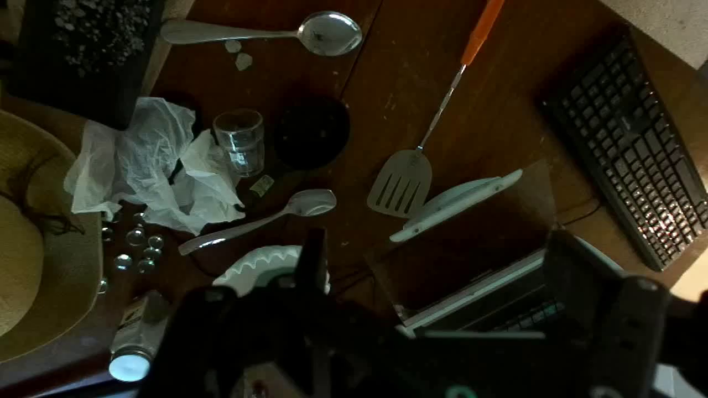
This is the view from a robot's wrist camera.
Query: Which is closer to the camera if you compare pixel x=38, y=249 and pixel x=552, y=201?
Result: Should be pixel x=38, y=249.
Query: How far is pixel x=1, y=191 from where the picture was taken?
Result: That's 42.3 cm.
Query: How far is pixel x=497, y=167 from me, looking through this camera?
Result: 56.4 cm.
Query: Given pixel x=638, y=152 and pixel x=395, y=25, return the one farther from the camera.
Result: Pixel x=638, y=152, by depth.
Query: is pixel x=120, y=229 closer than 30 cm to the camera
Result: nope
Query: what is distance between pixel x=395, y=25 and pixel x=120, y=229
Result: Roughly 39.7 cm in a straight line.
